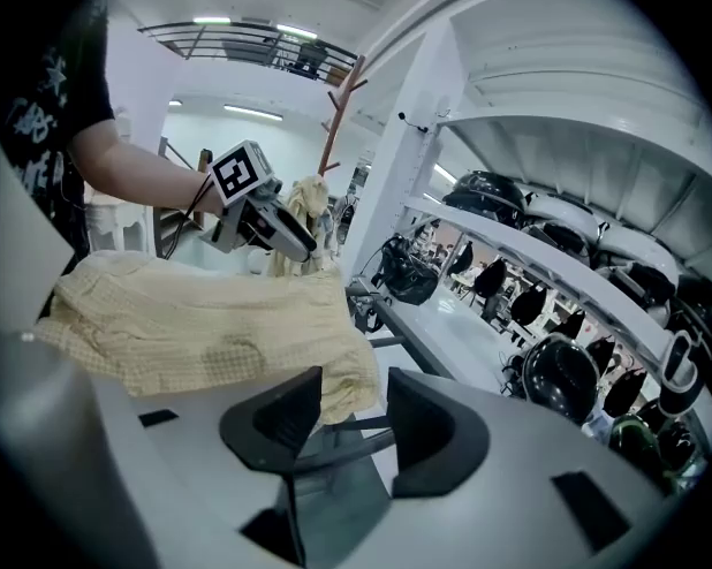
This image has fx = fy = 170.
Prompt: Compute the depth of the point at (x=313, y=165) in camera coordinates. [meters] Leave out the unit.
Response: 3.44

Prompt: Depth-wise, which is further back, the point at (x=305, y=168) or the point at (x=243, y=206)?
Response: point at (x=305, y=168)

Prompt: Depth reading at the point at (x=341, y=129)? [meters] Leave out the unit.
Response: 3.16

Prompt: Which is closer: the point at (x=313, y=402), the point at (x=263, y=260)?
Response: point at (x=313, y=402)

